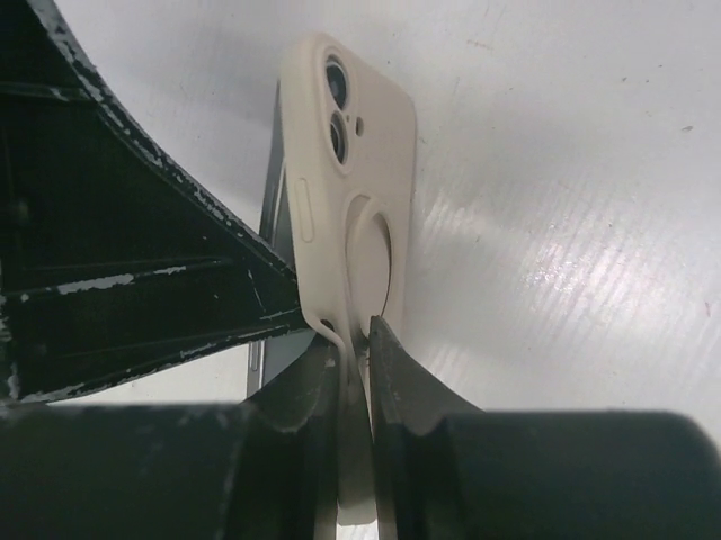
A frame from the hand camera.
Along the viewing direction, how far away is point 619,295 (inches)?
About 7.0 in
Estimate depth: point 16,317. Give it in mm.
About 91 mm
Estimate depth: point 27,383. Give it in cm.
About 9.3 cm
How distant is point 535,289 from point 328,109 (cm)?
About 11.6 cm
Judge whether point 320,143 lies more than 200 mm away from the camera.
No
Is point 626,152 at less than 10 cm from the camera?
No
